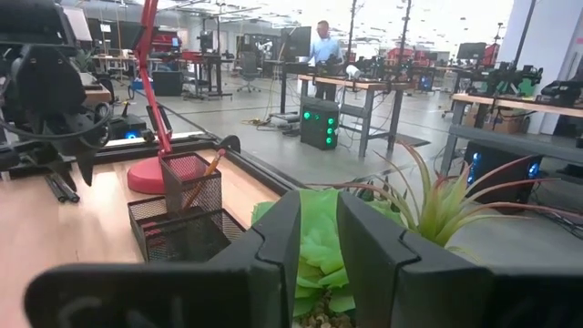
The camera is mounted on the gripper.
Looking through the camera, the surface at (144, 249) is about 36.7 cm away.
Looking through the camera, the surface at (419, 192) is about 18.6 cm away.
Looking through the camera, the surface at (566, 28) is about 323.6 cm away.
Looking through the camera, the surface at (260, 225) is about 7.6 cm away.
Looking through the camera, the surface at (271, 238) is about 6.9 cm away.
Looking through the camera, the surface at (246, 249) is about 6.4 cm away.
